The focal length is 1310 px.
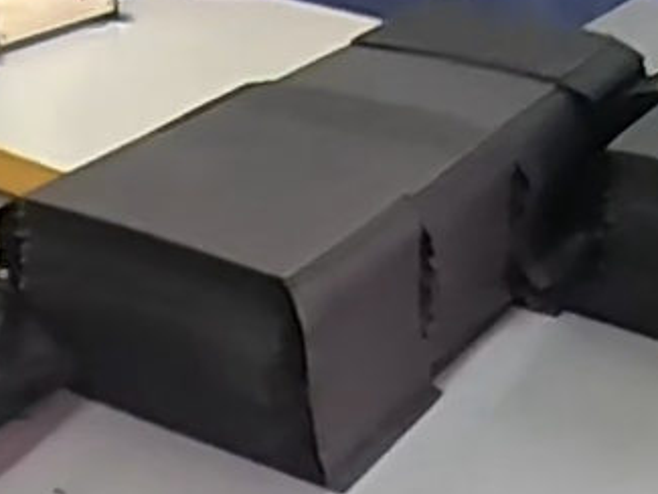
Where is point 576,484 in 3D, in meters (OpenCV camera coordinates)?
(0.168, 0.162, 0.898)

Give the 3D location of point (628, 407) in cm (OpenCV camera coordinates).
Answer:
(21.5, 11.5, 94.2)

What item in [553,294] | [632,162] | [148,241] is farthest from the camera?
[553,294]

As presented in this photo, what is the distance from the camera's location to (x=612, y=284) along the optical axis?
3.468 ft

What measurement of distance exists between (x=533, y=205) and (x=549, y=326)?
10.2cm

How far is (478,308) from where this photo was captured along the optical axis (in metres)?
1.053

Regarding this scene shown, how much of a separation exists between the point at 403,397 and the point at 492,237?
16.8 cm

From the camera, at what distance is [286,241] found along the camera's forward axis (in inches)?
36.46

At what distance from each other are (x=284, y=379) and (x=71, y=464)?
16.5 centimetres

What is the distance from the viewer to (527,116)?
1056mm

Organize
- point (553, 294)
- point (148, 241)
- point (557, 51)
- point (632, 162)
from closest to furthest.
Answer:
point (148, 241) < point (632, 162) < point (553, 294) < point (557, 51)

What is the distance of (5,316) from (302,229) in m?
0.220

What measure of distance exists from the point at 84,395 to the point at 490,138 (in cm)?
36.1

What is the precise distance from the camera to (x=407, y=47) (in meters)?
1.253

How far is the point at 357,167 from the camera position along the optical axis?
3.157ft

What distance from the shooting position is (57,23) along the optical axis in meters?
1.524

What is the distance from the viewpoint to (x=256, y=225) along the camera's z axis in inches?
36.57

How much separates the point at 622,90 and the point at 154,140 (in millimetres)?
437

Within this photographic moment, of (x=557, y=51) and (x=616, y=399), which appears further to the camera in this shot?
(x=557, y=51)

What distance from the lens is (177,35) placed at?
5.165 ft

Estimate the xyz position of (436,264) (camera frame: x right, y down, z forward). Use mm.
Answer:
(78, 12, 952)

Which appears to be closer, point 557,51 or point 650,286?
point 650,286

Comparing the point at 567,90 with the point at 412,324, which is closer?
the point at 412,324
